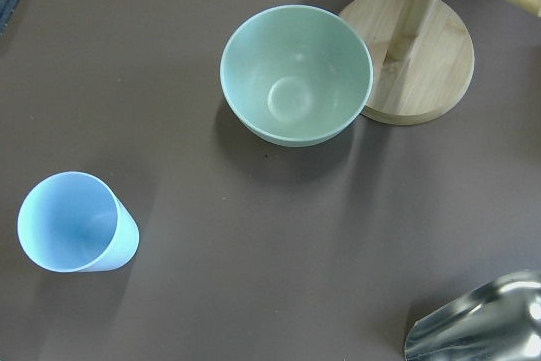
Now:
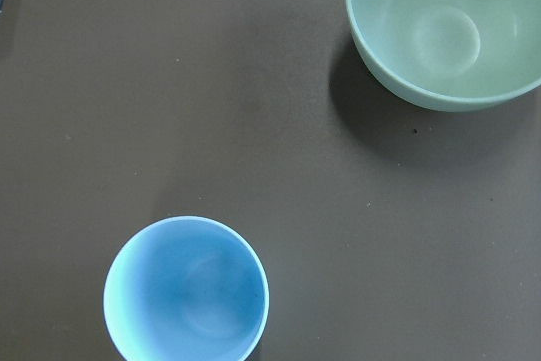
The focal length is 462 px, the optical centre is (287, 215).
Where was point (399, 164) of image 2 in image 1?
[250, 176]
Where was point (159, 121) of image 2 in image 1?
[96, 118]
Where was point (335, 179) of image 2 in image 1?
[205, 178]
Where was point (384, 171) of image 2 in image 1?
[239, 179]
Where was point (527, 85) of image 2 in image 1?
[320, 136]
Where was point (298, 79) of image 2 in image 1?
[197, 108]
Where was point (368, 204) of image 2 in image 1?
[223, 198]
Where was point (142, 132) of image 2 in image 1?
[83, 124]
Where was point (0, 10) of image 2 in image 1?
[6, 24]
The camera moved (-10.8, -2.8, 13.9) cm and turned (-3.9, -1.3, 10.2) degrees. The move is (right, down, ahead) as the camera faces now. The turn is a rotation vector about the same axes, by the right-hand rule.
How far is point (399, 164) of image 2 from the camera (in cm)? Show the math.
Match in image 1: (250, 176)
Lens distortion: small
With the camera's turn undone = (250, 176) rotated by (3.9, 1.3, -10.2) degrees = (251, 151)
Shift in x = 251 - 399 = -148 px
Pixels from centre = 251 - 287 = -36 px
Depth = (focal length * move right - pixels from centre * move ahead) / shift = (462 * (-10.8) - (-36) * 13.9) / (-148) = (-4989.6 - (-500.4)) / (-148) = -4489.2 / (-148) = 30.3 cm
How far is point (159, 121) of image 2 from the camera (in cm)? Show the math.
Match in image 1: (96, 118)
Lens distortion: small
With the camera's turn undone = (96, 118) rotated by (3.9, 1.3, -10.2) degrees = (89, 121)
Shift in x = 89 - 159 = -70 px
Pixels from centre = 89 - 287 = -198 px
Depth = (focal length * move right - pixels from centre * move ahead) / shift = (462 * (-10.8) - (-198) * 13.9) / (-70) = (-4989.6 - (-2752.2)) / (-70) = -2237.4 / (-70) = 32.0 cm
